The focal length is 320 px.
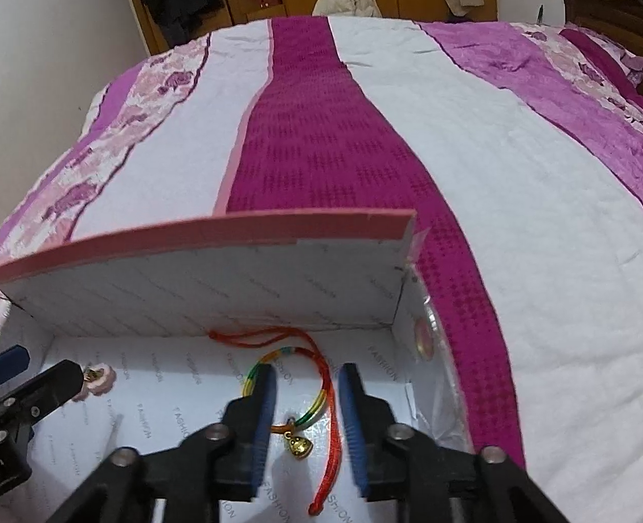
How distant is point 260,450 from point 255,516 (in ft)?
0.22

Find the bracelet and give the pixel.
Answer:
[286, 393]

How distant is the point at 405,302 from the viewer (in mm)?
133

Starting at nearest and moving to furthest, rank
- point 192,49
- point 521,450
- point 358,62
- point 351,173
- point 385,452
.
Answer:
1. point 385,452
2. point 521,450
3. point 351,173
4. point 358,62
5. point 192,49

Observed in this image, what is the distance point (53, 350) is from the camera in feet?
0.57

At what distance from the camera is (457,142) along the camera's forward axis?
0.966ft

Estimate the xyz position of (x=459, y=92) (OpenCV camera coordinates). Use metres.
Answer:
(0.231, -0.286, 0.431)

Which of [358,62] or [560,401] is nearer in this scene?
[560,401]

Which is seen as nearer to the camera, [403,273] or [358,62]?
[403,273]

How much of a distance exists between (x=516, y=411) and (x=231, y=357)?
15.2 cm

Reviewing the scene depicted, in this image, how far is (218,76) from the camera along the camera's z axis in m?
0.68

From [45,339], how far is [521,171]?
0.45 meters

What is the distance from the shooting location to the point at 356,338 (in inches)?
6.33

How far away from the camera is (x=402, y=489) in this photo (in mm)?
61

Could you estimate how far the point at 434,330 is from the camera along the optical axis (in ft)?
0.35

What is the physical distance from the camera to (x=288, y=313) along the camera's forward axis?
156mm

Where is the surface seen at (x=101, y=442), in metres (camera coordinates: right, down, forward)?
(-0.127, 0.101, 0.125)

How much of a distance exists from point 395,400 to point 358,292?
0.06m
